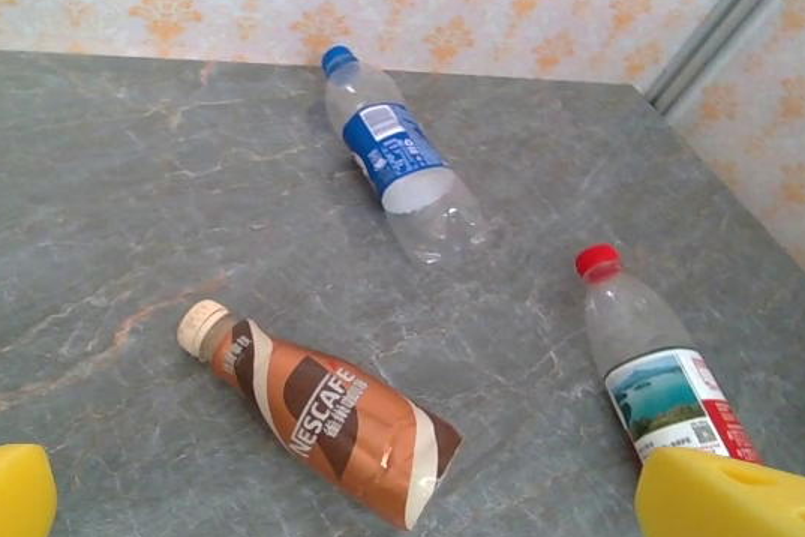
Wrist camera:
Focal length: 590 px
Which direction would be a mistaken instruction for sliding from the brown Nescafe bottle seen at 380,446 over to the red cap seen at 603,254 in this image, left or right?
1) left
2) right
1)
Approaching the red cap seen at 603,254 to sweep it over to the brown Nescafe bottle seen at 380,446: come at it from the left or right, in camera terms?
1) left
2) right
2)
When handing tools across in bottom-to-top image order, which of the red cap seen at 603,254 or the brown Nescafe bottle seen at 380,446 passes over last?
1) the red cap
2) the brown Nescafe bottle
1)
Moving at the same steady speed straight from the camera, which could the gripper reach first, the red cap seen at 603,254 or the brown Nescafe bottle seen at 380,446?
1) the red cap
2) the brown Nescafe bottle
2)
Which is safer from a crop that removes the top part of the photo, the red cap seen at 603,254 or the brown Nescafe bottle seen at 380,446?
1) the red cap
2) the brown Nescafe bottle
2)
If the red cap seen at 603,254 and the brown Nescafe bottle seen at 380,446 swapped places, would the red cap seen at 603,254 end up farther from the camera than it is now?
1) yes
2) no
2)
